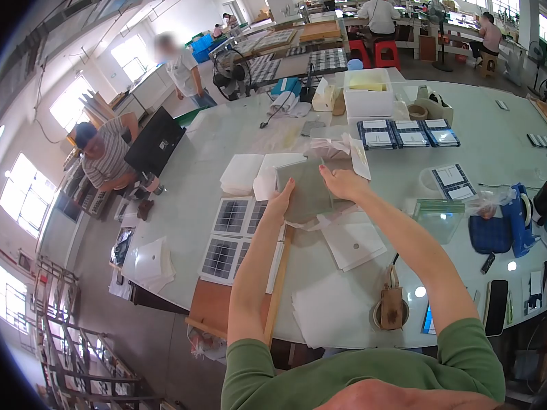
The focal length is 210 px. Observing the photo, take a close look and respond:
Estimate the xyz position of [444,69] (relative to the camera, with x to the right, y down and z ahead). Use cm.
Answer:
(235.2, -192.9, 170.6)

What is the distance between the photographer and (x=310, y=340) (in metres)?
0.436

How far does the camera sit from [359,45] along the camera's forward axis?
1.888 m

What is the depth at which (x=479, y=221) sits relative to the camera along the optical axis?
1.281 ft

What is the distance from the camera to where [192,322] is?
537 mm

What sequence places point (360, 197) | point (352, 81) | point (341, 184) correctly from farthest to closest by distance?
1. point (352, 81)
2. point (341, 184)
3. point (360, 197)

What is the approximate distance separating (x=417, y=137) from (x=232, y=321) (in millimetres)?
690

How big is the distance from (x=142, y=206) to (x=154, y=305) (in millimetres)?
533

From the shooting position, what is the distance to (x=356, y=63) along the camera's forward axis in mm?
642

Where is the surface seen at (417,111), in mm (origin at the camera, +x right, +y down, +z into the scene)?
(562, -375, 623)

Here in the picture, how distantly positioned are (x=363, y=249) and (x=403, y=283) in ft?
0.466

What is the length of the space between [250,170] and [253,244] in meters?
0.346

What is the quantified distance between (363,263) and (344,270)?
5.3 centimetres

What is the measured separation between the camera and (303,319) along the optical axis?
463 millimetres

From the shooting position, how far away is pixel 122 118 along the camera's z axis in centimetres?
111.3

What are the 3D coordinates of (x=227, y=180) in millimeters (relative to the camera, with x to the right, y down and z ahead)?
(-169, -88, 747)

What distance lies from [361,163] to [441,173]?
265 mm

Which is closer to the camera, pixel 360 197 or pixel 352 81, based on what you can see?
pixel 360 197

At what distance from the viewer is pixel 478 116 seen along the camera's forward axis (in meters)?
0.614

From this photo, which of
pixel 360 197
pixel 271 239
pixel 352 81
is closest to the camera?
pixel 360 197

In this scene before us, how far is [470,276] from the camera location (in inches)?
13.53

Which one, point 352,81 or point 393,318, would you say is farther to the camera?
point 352,81
